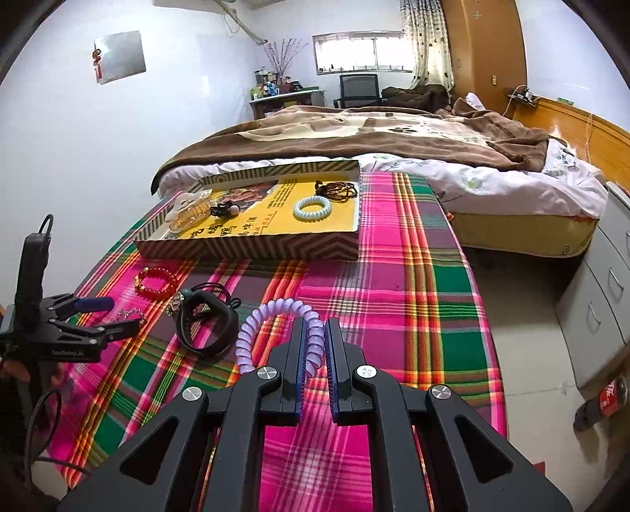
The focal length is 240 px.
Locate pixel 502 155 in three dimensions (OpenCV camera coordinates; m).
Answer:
(0.757, -0.437, 0.675)

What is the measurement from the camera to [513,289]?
2.417 feet

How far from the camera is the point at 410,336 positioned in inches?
6.73

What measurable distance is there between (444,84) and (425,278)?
275.1 cm

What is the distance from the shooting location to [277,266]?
256mm

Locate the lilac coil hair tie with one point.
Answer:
[275,327]

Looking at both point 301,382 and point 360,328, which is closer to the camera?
point 301,382

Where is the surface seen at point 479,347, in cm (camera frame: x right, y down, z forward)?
(13.0, 6.5, 14.9)

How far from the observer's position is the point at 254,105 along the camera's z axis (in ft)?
7.382

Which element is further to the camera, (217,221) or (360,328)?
(217,221)

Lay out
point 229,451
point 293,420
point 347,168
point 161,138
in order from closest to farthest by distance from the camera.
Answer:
point 229,451 → point 293,420 → point 347,168 → point 161,138

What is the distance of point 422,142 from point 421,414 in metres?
0.973

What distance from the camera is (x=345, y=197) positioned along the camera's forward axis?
1.122ft

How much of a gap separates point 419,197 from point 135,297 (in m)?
0.423

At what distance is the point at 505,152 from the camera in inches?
26.61

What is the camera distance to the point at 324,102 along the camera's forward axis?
2.346 m

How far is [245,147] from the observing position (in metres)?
0.864

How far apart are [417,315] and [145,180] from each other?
1732 mm
